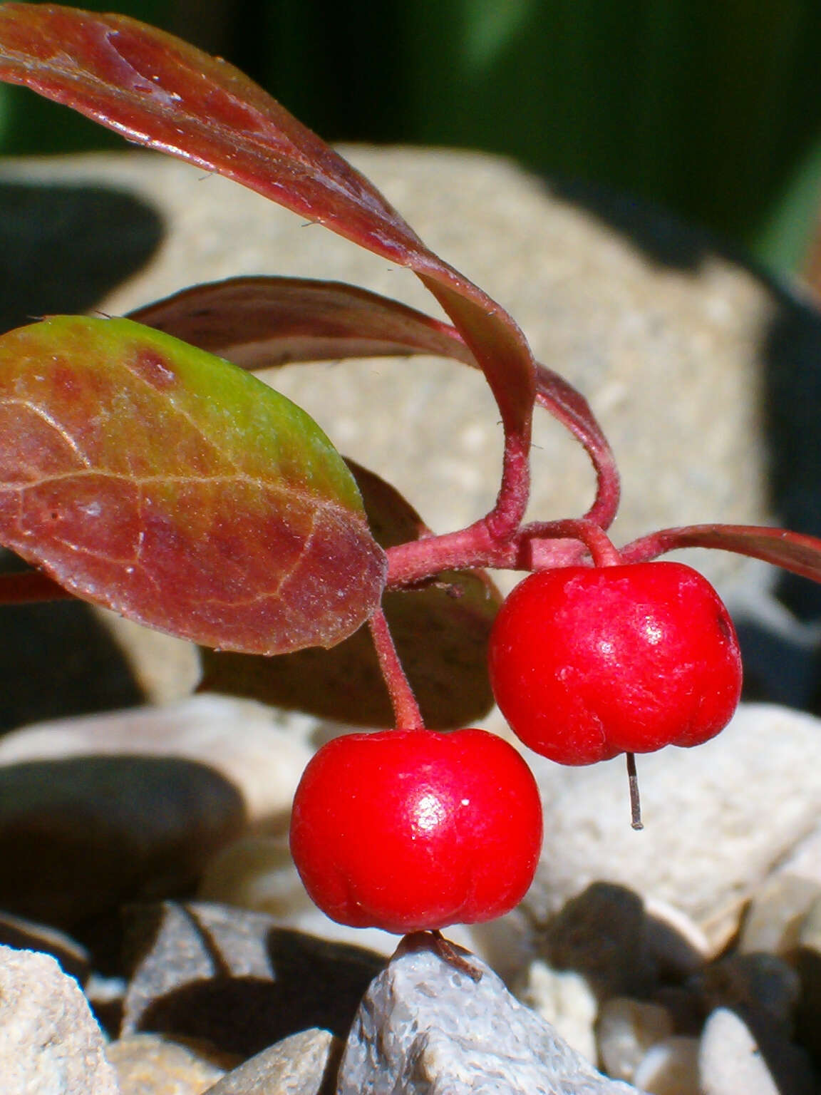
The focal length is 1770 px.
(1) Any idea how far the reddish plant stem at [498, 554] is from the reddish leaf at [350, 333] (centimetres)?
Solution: 1.4 cm
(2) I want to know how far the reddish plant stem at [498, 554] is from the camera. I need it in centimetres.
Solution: 6.5 cm
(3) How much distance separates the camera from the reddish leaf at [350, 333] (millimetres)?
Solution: 74 mm
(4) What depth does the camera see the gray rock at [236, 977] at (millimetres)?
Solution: 83 mm
